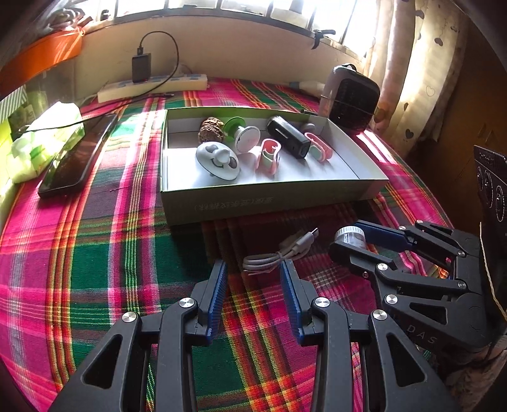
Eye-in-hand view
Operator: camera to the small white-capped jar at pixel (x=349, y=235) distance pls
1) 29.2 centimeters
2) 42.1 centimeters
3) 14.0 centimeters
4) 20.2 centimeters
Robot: 3) 14.0 centimeters
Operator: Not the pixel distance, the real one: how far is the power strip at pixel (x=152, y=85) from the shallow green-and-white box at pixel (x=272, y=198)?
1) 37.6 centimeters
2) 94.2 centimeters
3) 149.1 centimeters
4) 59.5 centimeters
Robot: 1) 37.6 centimeters
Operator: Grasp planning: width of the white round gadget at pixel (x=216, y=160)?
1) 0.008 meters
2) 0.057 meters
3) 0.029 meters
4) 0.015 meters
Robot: 3) 0.029 meters
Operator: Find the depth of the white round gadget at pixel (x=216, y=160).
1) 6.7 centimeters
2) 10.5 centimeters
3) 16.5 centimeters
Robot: 3) 16.5 centimeters
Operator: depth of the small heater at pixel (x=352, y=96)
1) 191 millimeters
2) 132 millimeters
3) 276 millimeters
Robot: 3) 276 millimeters
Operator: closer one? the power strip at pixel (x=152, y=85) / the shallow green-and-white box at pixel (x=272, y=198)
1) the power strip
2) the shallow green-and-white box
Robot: 2) the shallow green-and-white box
